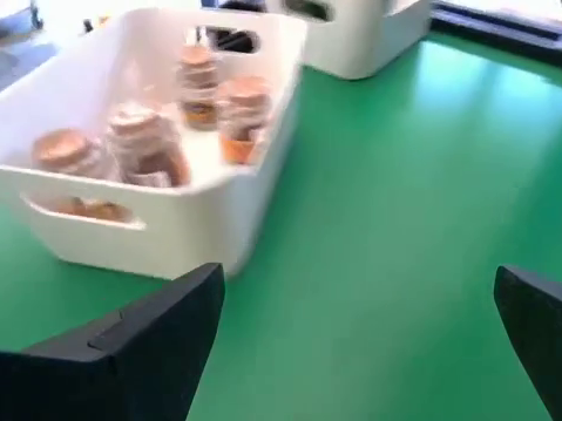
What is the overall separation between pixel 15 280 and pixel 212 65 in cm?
20.0

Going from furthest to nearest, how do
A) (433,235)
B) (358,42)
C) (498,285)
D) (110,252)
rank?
(358,42), (433,235), (110,252), (498,285)

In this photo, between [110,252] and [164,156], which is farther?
[164,156]

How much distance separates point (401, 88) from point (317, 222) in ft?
0.66

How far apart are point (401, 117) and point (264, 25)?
14.2 centimetres

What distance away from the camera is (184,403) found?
8.6 centimetres

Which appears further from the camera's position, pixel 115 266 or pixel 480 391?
pixel 115 266

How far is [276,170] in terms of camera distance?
27.1 cm

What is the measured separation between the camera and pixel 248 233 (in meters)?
0.22

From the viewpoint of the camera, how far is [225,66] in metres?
0.31

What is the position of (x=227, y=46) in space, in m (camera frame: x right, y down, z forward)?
(-0.055, -0.171, 0.403)

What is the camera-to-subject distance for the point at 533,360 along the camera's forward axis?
8.3 cm

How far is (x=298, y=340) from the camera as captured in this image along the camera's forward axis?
19.9cm

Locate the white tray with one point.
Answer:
[113,223]

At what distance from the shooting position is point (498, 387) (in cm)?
17.5

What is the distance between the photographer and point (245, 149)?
0.27 metres

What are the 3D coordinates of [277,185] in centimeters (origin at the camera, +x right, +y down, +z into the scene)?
(-0.2, -1.8, 28.1)

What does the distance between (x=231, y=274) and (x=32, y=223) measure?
11.0 centimetres
